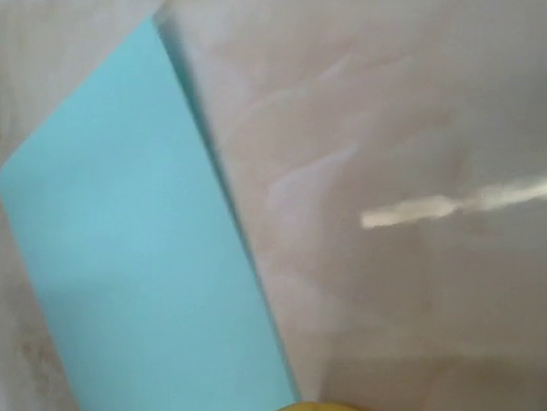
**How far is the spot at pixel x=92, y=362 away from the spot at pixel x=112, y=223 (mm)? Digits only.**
47

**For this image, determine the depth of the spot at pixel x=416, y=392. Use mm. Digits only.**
77

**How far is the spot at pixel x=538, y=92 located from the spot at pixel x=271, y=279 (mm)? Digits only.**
56

